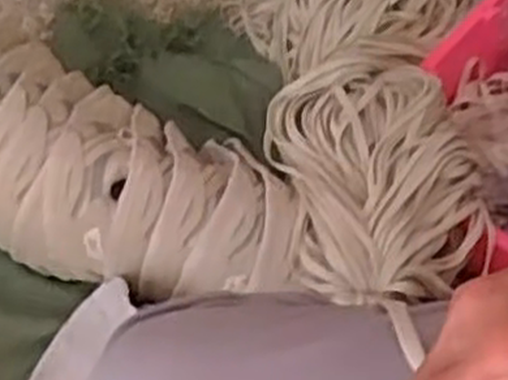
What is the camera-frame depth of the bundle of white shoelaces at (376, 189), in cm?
85.2
